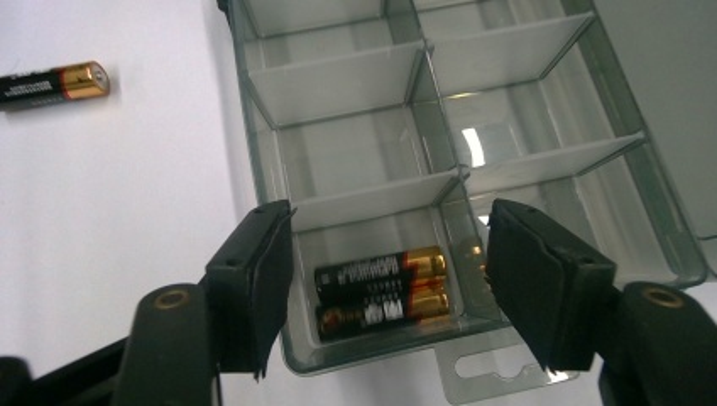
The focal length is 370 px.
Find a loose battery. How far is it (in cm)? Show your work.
Location: (51, 83)
Opposite edges: (51, 69), (57, 104)
Size in the image = sqrt((57 - 51)^2 + (104 - 69)^2) = 36 px
Actual size ≈ 1.5 cm
Distance = focal length * actual size / size in the image = 370 * 1.5 / 36 = 15.4 cm
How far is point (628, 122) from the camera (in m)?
0.125
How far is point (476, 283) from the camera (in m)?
0.121
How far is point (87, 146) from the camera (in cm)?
16.5
